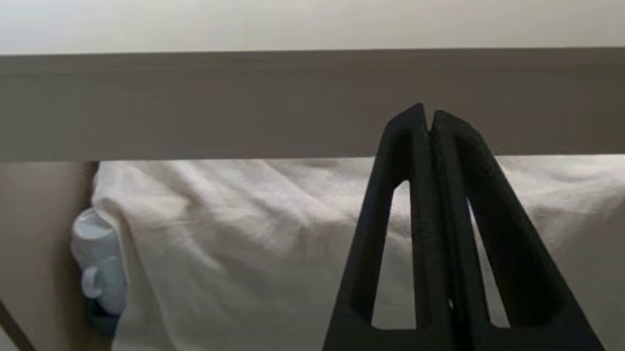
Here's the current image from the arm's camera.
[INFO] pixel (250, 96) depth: 460 millimetres
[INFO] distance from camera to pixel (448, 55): 422 millimetres
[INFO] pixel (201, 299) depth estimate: 800 millimetres
